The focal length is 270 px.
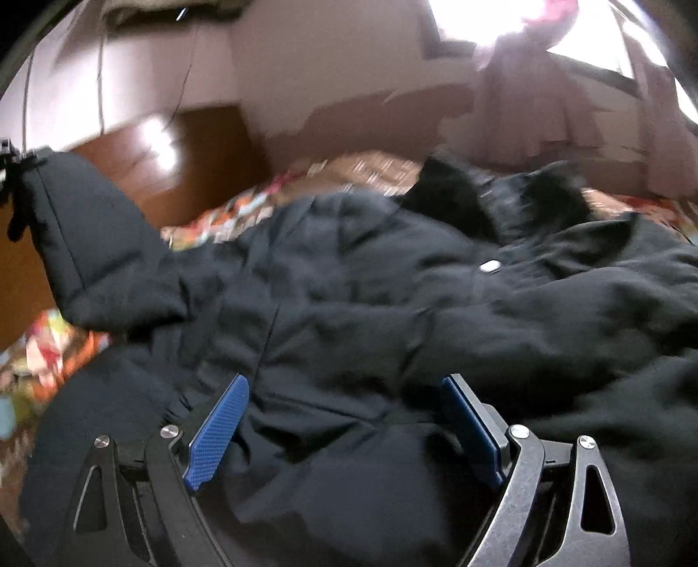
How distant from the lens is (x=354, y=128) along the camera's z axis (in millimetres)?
910

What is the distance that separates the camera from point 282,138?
1056 millimetres

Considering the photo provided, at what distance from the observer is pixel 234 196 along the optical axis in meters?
1.01

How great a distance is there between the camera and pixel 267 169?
3.780ft

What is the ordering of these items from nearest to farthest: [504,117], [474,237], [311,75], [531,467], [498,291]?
1. [531,467]
2. [498,291]
3. [474,237]
4. [504,117]
5. [311,75]

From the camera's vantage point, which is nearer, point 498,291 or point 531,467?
point 531,467

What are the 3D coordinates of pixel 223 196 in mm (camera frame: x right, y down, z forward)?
(-504, -436, 955)

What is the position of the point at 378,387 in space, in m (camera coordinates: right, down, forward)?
(0.017, 0.045, 0.136)

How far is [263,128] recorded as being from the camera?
3.439 feet

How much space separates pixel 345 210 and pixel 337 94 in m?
0.93

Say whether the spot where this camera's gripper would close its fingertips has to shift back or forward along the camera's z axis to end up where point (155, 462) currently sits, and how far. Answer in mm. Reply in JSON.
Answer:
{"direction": "back", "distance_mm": 82}

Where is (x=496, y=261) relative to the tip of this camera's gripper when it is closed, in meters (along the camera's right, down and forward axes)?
(0.132, -0.073, 0.079)

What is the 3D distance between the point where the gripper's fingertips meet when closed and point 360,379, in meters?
0.01

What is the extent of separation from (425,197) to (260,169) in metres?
1.11

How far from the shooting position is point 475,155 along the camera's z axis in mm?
745

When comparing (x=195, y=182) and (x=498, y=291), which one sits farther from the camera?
(x=195, y=182)

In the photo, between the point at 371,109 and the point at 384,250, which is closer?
the point at 384,250

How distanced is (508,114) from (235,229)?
2.845 feet

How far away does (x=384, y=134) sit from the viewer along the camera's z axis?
0.88 metres

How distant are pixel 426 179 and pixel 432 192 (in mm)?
21

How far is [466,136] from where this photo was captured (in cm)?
74.5

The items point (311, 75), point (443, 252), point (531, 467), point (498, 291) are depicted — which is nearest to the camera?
point (531, 467)

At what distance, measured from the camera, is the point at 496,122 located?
608 mm

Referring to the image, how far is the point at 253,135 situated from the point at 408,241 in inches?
48.00

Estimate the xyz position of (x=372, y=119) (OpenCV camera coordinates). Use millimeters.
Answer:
(104, -712, 857)

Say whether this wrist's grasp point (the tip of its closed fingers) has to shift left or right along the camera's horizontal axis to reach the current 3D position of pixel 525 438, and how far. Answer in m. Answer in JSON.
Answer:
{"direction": "right", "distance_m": 0.053}

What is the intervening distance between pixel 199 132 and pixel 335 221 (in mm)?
990
